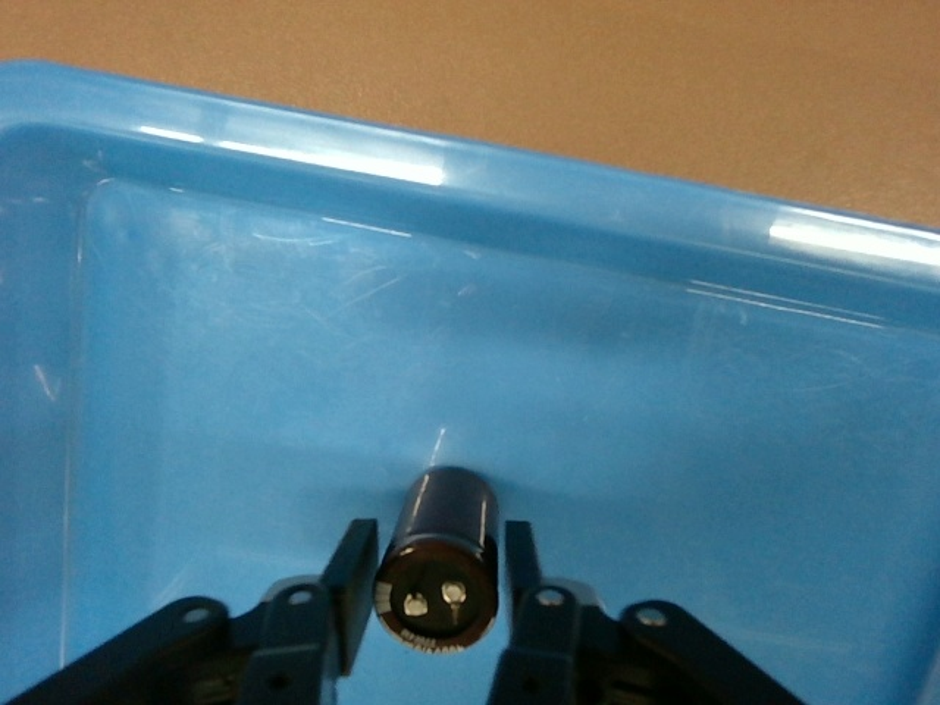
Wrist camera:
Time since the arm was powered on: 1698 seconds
What length does the capacitor at pixel (438, 566) have? Tell me briefly.
52 mm.

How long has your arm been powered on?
My arm has been powered on for 1698 seconds.

What's the grasp width for the capacitor at pixel (438, 566)? Tell me briefly.
I'd estimate 28 mm.

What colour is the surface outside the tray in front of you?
The surface outside the tray is brownish orange.

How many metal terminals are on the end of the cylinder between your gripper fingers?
There are two metal terminals on the end of the cylinder.

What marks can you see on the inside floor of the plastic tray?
The floor of the tray has thin, pale scratches and scuffs on it.

